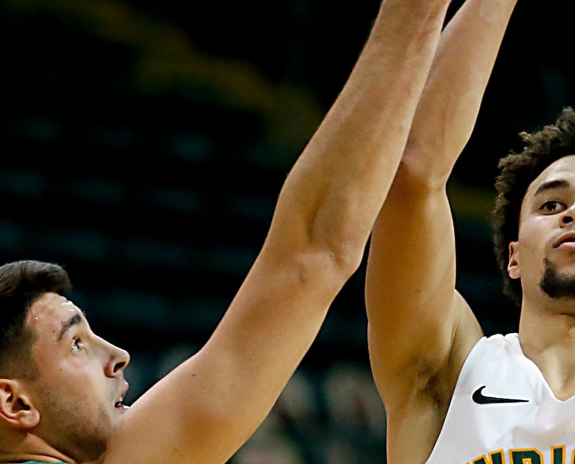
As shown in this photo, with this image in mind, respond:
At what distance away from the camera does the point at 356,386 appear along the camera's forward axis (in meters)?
17.4

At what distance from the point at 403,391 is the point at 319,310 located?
1.39 m

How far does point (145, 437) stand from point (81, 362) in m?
0.71

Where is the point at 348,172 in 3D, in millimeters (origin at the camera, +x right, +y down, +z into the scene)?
(102, -100, 4647)

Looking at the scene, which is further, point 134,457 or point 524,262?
point 524,262

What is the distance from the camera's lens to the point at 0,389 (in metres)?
5.64

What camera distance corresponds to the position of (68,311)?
5891 mm

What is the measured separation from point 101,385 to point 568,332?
1.16 metres

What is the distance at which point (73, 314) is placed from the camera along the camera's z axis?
5.90 metres

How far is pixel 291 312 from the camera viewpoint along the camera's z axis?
4749 millimetres

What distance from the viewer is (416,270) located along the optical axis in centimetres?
594

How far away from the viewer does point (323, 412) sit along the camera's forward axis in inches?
661

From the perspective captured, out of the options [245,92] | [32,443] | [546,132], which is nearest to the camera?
[32,443]

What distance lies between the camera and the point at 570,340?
624 cm

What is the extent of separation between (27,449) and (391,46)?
4.97 feet

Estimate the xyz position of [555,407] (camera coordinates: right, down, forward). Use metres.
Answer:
(0.57, 0.37, 5.90)

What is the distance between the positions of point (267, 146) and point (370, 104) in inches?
695

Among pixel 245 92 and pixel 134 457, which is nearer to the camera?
pixel 134 457

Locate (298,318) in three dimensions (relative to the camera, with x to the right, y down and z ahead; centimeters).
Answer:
(2, 15, 476)

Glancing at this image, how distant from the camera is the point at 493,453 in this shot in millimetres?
5784

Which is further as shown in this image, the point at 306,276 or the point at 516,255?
the point at 516,255

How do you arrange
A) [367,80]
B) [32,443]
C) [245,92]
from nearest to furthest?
[367,80] < [32,443] < [245,92]

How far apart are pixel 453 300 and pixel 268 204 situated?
14.5 meters
